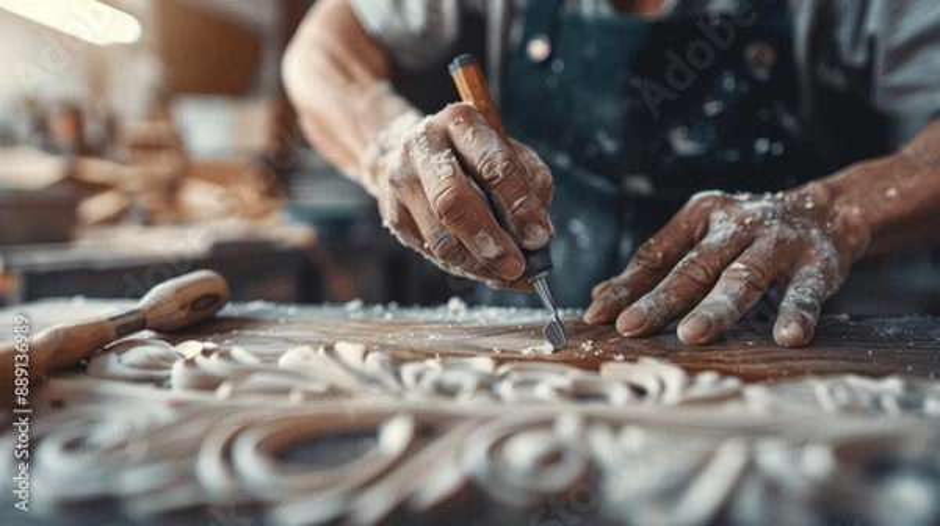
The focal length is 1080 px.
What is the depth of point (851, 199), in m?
0.76
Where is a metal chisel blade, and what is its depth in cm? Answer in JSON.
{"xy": [553, 317], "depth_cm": 66.4}
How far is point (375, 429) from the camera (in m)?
0.52
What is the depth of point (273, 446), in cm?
51.1
